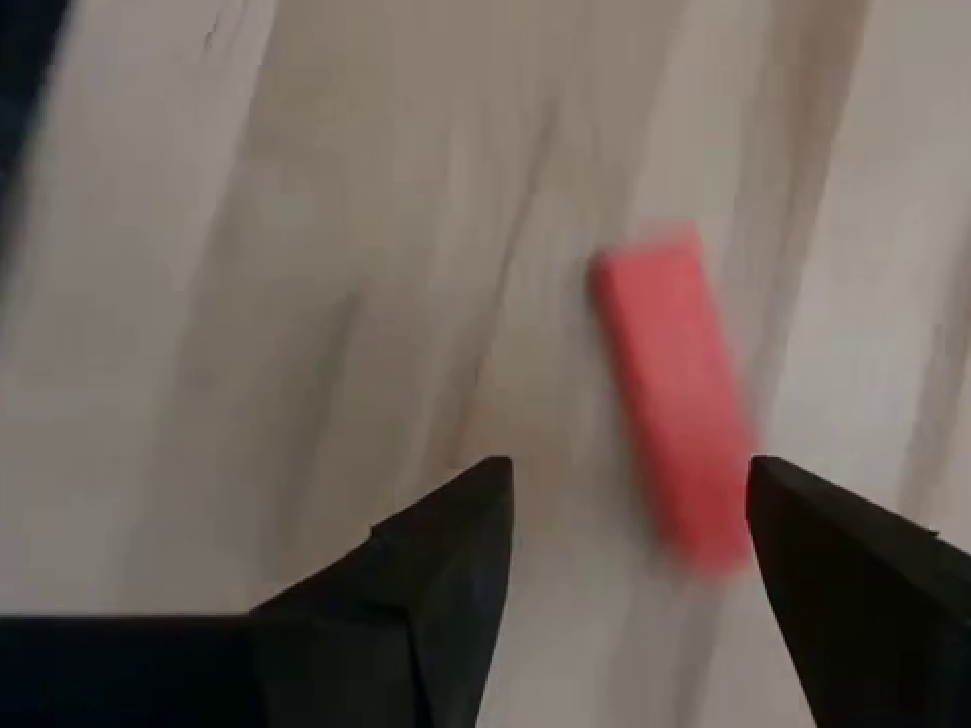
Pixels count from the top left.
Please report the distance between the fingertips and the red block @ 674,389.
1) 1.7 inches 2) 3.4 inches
1)
